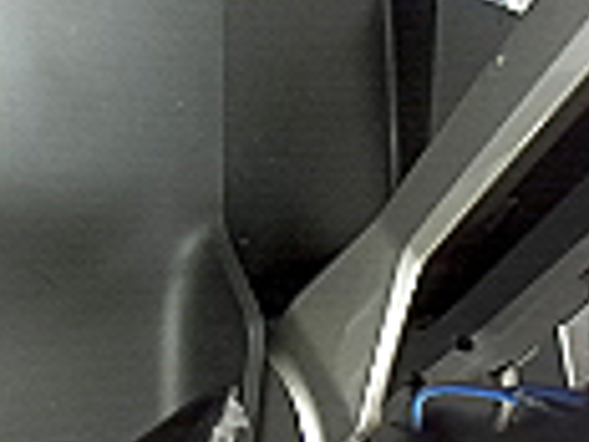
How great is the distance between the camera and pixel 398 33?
394mm

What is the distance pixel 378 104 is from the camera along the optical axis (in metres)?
0.389

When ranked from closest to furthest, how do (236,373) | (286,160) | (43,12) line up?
(43,12) < (236,373) < (286,160)

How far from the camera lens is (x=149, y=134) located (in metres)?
0.246

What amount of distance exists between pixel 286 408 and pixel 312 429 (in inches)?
0.78

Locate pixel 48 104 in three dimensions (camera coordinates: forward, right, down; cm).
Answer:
(21.5, -11.8, -5.6)

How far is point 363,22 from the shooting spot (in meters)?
0.376

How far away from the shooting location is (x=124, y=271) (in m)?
0.252

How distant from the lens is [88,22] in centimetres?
22.0

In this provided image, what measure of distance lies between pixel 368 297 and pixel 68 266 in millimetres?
155

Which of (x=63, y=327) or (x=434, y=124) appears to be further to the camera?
(x=434, y=124)

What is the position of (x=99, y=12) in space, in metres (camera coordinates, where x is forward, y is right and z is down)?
(0.222, -0.096, -0.102)

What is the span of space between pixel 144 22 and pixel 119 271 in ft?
0.437

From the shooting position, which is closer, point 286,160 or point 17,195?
point 17,195

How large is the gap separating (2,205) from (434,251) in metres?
0.202

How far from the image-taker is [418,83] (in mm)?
387

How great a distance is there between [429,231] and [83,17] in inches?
7.53

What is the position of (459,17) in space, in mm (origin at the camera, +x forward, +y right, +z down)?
(386, 138, -169)

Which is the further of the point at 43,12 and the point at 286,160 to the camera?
the point at 286,160

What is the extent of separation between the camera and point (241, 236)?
0.314 metres

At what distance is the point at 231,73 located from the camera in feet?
1.003

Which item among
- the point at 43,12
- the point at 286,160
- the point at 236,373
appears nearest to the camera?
the point at 43,12

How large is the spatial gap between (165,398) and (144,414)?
0.047 feet
